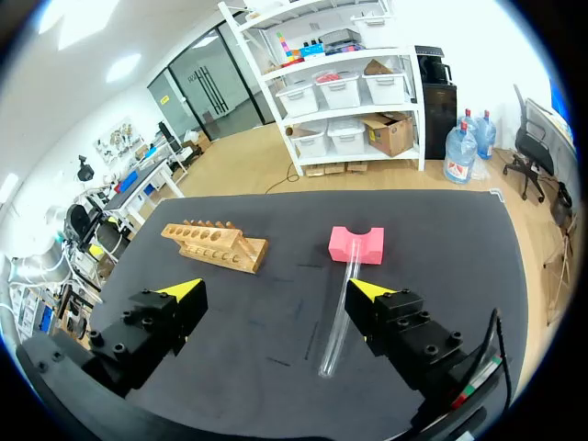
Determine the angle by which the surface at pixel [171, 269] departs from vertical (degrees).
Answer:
90°
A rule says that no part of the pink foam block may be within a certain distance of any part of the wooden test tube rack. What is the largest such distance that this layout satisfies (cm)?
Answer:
12.4 cm
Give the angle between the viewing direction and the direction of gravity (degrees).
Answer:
46°
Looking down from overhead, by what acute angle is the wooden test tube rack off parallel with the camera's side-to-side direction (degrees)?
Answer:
14°
